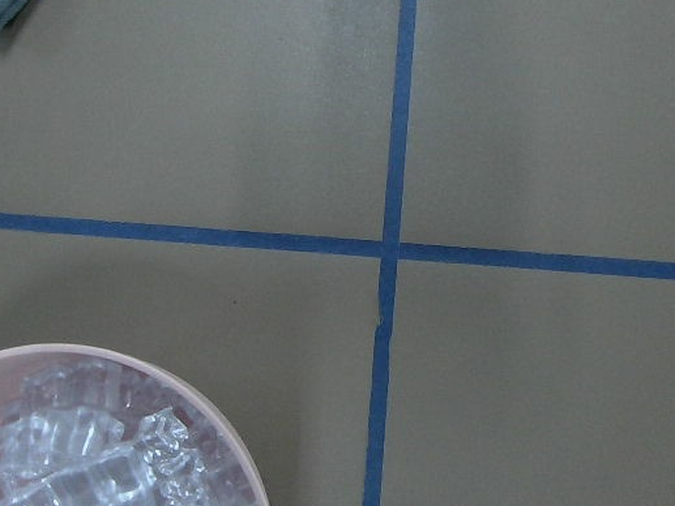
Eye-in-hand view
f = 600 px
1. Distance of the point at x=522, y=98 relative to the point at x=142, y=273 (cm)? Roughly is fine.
25
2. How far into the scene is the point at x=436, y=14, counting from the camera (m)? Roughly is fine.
0.37
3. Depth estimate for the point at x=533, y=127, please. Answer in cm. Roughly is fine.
36
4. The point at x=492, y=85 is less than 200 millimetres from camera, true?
No.
